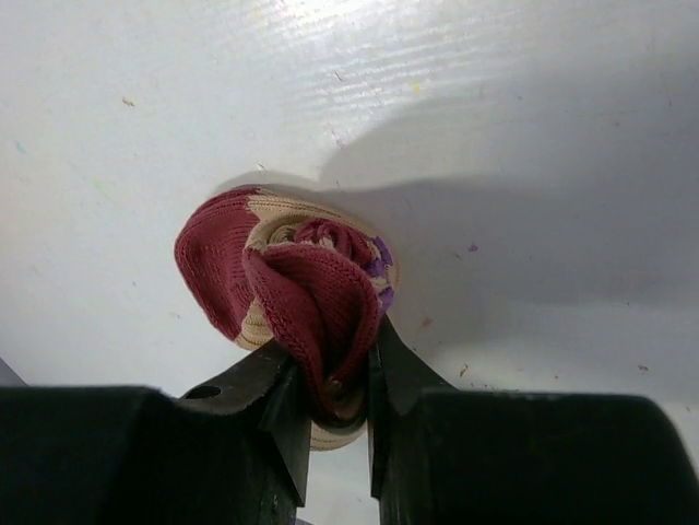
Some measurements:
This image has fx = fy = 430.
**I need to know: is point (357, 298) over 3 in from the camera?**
yes

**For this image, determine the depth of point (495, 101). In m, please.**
0.110 m

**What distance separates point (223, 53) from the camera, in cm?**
13.7 cm

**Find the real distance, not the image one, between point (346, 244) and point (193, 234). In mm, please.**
71 mm

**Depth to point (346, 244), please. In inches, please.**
5.3 in

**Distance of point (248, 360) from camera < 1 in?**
no

